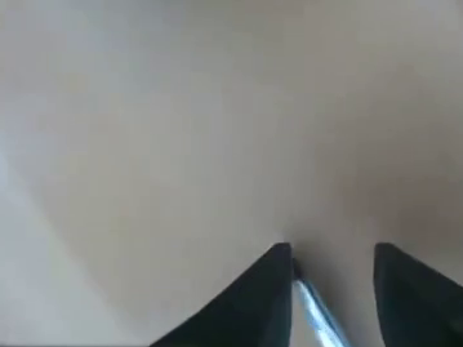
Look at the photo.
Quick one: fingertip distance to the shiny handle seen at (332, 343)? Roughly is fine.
Roughly 3 cm.
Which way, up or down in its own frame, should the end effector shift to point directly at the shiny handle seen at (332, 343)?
Down.
